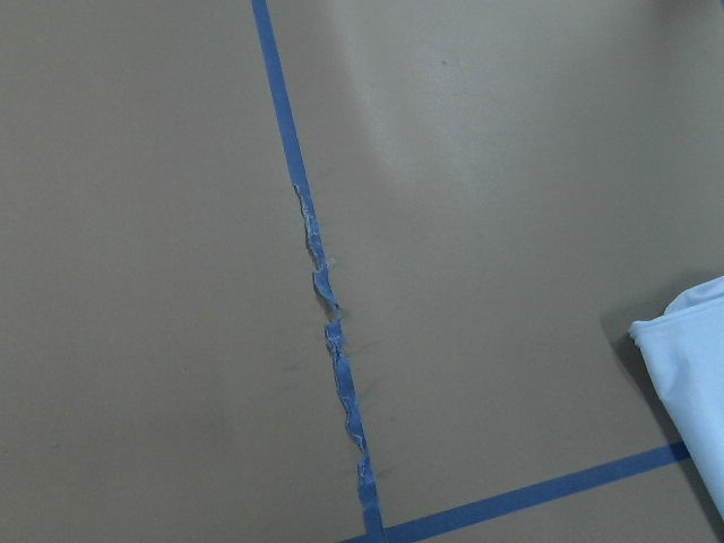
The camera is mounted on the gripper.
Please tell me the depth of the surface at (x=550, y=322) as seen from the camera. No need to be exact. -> Maybe 321 millimeters.
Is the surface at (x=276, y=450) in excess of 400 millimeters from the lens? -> No
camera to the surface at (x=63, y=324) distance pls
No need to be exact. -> That's 271 millimeters.
